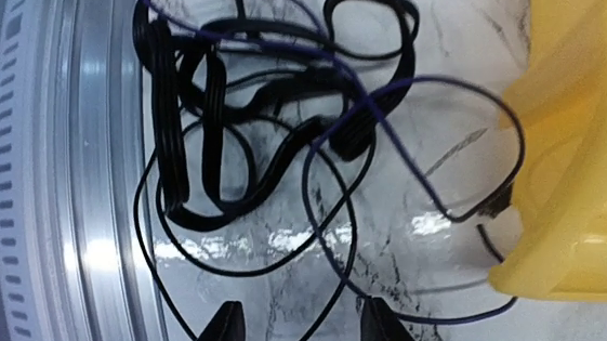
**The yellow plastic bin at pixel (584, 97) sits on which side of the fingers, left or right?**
right

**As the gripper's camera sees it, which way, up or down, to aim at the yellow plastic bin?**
up

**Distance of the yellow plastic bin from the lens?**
6.6 centimeters

